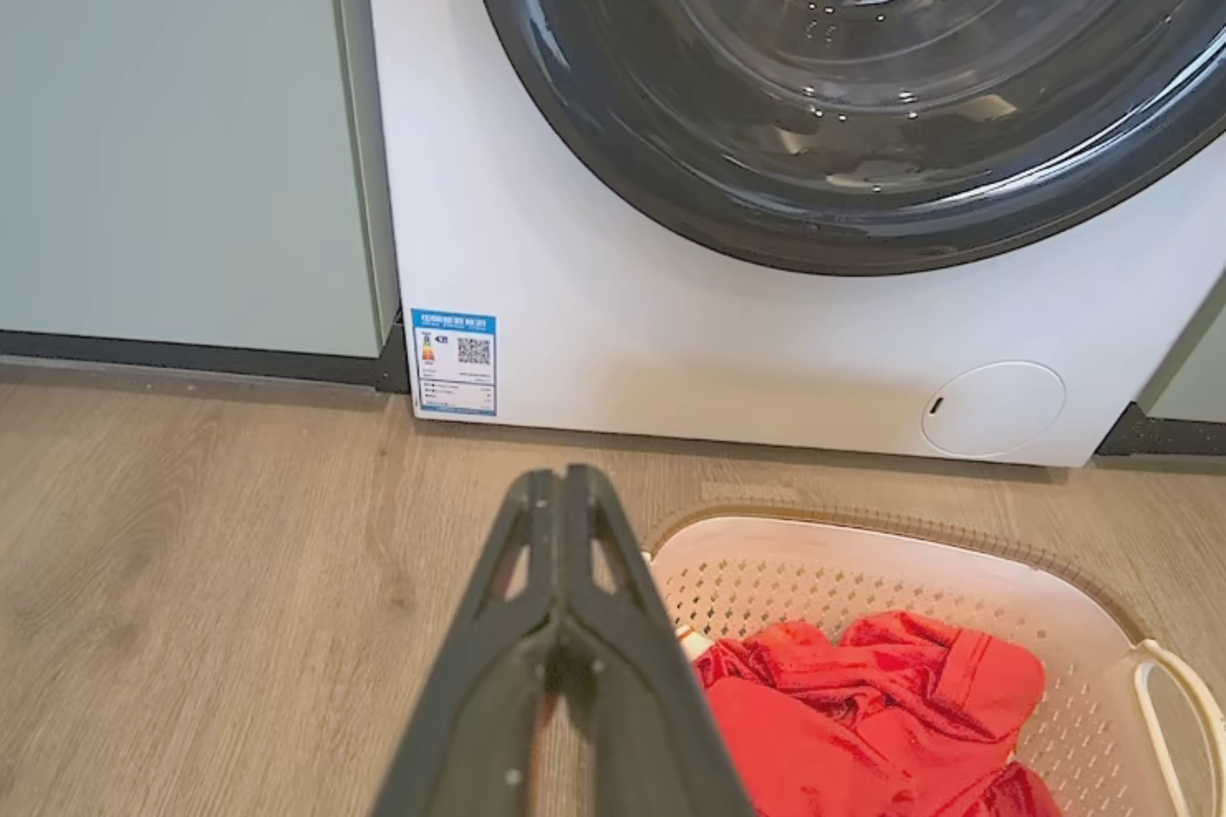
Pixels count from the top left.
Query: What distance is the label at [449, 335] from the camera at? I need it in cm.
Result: Roughly 65.6 centimetres
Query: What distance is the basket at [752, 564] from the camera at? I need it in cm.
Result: Roughly 52.5 centimetres
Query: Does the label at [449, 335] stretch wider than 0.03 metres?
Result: Yes
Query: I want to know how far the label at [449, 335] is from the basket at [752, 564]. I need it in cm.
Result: Roughly 29.7 centimetres
